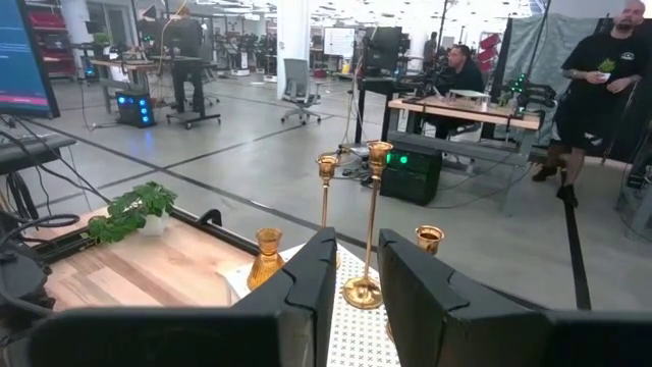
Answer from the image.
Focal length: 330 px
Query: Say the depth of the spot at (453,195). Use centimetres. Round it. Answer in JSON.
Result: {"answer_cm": 308}
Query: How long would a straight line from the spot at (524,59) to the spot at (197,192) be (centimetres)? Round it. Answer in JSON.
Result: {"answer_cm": 359}
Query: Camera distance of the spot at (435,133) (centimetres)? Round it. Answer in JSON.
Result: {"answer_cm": 300}
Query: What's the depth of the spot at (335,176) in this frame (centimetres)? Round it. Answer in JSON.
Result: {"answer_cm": 340}
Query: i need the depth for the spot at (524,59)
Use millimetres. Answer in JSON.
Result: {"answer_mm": 3494}
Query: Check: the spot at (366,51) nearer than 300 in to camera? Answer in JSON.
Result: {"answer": true}
